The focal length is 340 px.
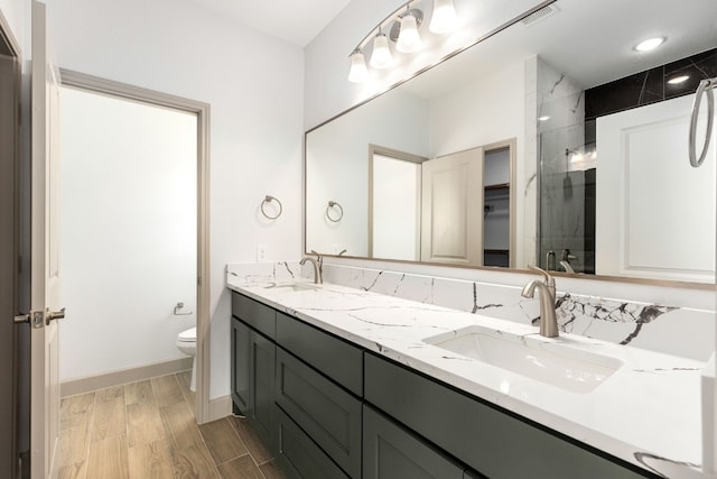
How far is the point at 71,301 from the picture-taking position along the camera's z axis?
2369mm

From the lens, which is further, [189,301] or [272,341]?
[189,301]

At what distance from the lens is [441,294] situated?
146cm

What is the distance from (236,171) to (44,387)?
1.41 m

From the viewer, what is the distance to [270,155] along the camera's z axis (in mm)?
2309

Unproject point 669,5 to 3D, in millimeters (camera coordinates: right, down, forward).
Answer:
(819, -617, 898)

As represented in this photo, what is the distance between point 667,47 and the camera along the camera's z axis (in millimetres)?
895

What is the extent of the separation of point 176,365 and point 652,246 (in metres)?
3.06

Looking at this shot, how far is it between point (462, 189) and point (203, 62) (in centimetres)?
173

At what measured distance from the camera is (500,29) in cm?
126

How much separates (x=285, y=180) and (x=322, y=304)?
1174mm

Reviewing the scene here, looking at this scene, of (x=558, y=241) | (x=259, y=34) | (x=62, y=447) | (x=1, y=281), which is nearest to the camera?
(x=558, y=241)

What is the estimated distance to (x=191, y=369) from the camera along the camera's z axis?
2.81 meters

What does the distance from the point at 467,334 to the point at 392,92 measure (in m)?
1.25

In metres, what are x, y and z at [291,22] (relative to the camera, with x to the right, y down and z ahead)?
(-0.43, -1.38, 2.18)

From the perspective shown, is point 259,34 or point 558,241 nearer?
point 558,241

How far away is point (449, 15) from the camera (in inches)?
54.6

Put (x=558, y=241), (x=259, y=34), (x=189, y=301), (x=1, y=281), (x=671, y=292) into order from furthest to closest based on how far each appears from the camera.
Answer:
(x=189, y=301) > (x=259, y=34) > (x=1, y=281) > (x=558, y=241) > (x=671, y=292)

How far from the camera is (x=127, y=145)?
8.49 feet

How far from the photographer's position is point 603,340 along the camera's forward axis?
0.99m

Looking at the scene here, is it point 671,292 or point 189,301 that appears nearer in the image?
point 671,292

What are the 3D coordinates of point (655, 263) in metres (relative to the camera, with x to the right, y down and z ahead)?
(0.80, 0.06, 0.92)

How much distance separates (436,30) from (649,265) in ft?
3.83
